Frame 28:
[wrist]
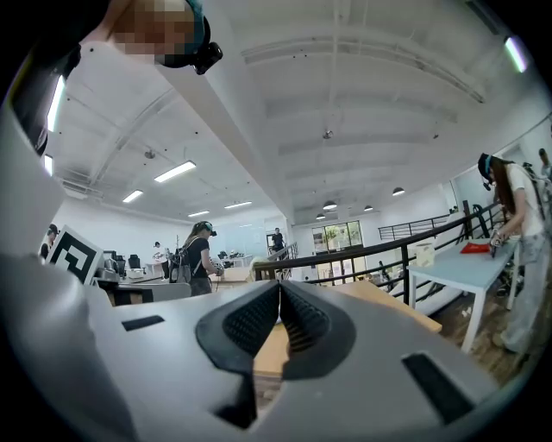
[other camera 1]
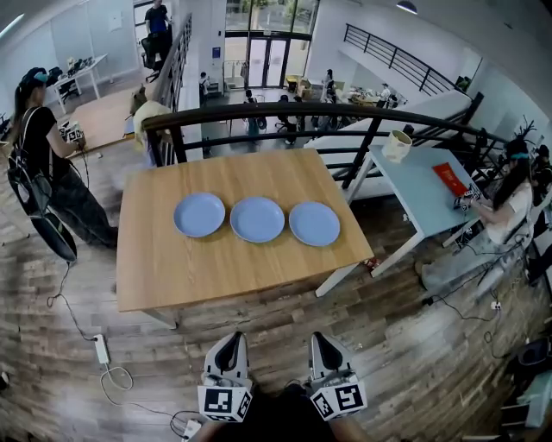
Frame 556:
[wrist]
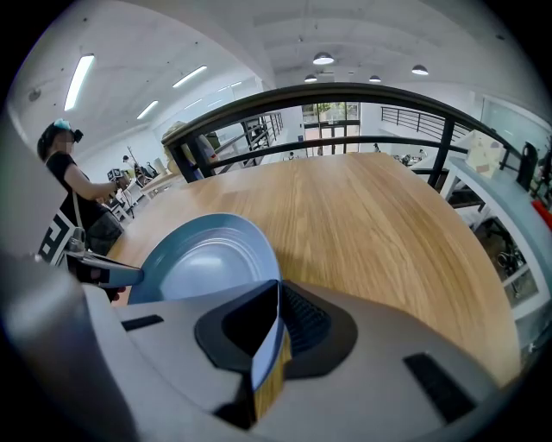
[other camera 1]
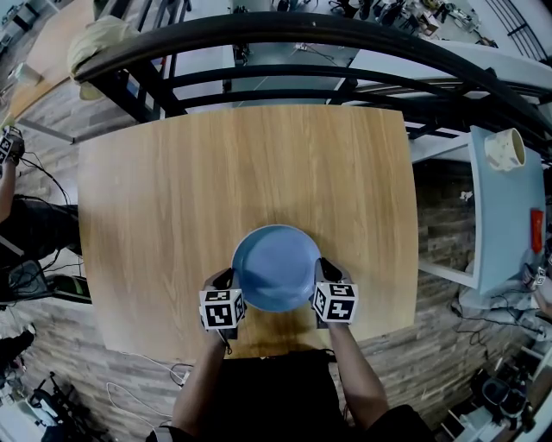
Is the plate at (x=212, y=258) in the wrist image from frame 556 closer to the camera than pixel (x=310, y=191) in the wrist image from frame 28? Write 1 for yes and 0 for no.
1
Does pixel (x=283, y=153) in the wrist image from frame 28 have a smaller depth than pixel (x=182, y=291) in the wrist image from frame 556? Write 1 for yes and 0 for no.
0
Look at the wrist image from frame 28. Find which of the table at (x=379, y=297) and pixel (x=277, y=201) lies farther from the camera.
pixel (x=277, y=201)
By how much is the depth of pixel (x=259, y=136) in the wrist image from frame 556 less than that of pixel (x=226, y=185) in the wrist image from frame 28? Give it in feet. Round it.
9
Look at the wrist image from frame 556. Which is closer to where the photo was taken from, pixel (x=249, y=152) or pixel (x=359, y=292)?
pixel (x=359, y=292)
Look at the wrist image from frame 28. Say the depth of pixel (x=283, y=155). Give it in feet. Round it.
12
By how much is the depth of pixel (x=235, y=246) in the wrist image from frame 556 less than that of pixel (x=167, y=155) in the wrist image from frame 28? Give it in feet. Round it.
8
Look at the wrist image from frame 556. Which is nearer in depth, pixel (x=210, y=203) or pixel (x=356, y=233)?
pixel (x=356, y=233)
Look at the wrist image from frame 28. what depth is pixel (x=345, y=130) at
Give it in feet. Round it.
9
